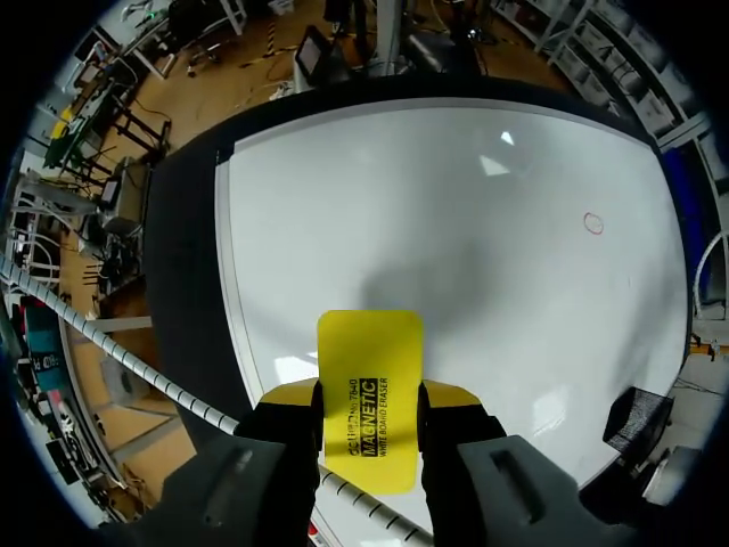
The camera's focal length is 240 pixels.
Looking at this photo, what's the depth of the spot at (540, 203), in metres? Number only.
=> 0.180
Camera distance of the eraser at (370, 382), in metres? Number only.
=> 0.093
So is the spot at (285, 207) further from the camera than 0.1 m, would you say?
=> Yes.
Judging by depth only, is the spot at (439, 406) nearer to the viewer than the spot at (510, 433)?
=> Yes.
